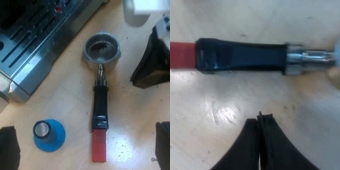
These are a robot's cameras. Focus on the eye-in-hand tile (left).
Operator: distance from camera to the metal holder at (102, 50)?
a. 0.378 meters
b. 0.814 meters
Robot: a
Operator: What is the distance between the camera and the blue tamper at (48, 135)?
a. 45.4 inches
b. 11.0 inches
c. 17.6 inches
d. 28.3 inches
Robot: b
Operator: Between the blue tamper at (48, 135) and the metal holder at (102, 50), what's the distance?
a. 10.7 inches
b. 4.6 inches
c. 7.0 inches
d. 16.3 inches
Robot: c
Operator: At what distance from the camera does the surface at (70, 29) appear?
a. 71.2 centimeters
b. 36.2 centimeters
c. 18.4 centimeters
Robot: b
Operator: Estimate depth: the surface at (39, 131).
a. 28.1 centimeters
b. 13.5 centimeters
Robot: a
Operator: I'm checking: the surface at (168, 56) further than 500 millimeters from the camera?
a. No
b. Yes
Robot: a
